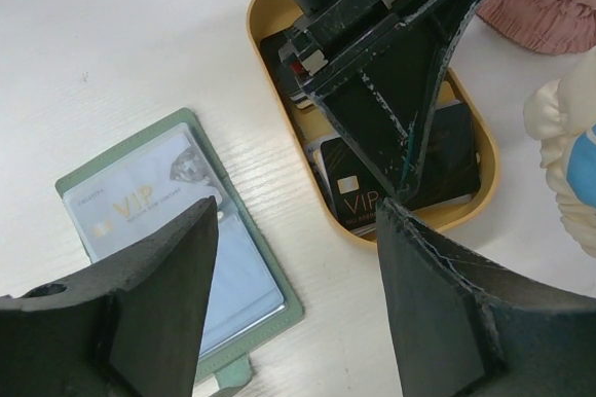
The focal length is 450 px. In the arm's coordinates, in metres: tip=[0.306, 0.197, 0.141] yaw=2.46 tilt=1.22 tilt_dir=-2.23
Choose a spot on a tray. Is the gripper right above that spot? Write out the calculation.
Tray: at (356, 235)
Where the gripper would land: (313, 252)
Offset right in the image: about 0.025 m
Offset up in the image: about 0.007 m
Image right, in the arm's axes = (cos(yaw), sin(yaw)) = (cos(2.46), sin(2.46)) = (-0.777, 0.630)
Image up, in the arm's axes = (-sin(yaw), cos(yaw)) = (-0.630, -0.777)
Move = offset right * image right + offset up * image up = 0.025 * (-0.777, 0.630) + 0.007 * (-0.630, -0.777) = (-0.024, 0.010) m
Goal = tip + move = (0.306, 0.197) + (-0.024, 0.010) = (0.282, 0.207) m
Distance to move = sqrt((-0.024)^2 + 0.010^2) = 0.026 m
Lined up (within 0.02 m)? 0.026 >= 0.02, so no
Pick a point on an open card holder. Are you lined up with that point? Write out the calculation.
Open card holder: at (144, 195)
Where the gripper would land: (313, 252)
Offset right in the image: about -0.107 m
Offset up in the image: about 0.035 m
Image right, in the arm's axes = (cos(yaw), sin(yaw)) = (cos(2.46), sin(2.46)) = (-0.777, 0.630)
Image up, in the arm's axes = (-sin(yaw), cos(yaw)) = (-0.630, -0.777)
Move = offset right * image right + offset up * image up = -0.107 * (-0.777, 0.630) + 0.035 * (-0.630, -0.777) = (0.061, -0.095) m
Goal = tip + move = (0.306, 0.197) + (0.061, -0.095) = (0.367, 0.102) m
Distance to move = sqrt(0.061^2 + (-0.095)^2) = 0.113 m
Lined up (within 0.02 m)? 0.113 >= 0.02, so no
